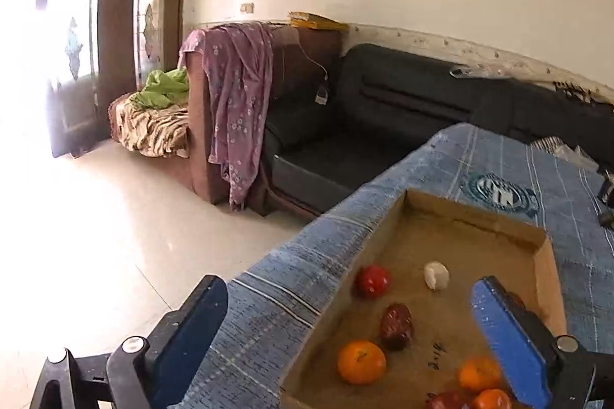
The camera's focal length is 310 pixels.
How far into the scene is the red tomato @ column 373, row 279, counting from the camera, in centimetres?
27 cm
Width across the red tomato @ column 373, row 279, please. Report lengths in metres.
0.03 m
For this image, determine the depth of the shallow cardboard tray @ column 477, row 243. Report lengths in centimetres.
37 cm
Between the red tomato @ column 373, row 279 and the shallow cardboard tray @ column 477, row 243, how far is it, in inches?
7 in
